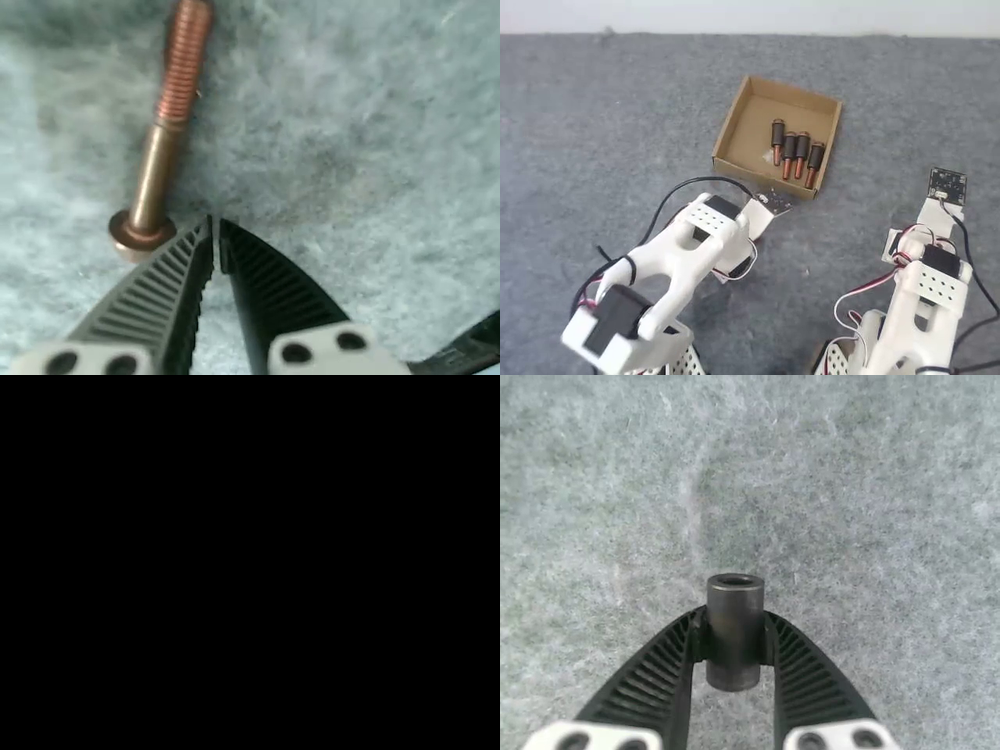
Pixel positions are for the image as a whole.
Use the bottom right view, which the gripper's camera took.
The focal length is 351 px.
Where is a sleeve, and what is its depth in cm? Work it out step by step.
Position in the image: (735, 610)
Opposite edges: (733, 573), (735, 691)
Span in pixels = sqrt((735 - 733)^2 + (691 - 573)^2) = 118 px
Physical span: about 4.2 cm
Distance from the camera = focal length * physical span / span in pixels = 351 * 4.2 / 118 = 12.5 cm
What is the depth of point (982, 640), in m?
0.163
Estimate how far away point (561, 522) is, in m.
0.154
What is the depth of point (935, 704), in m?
0.163
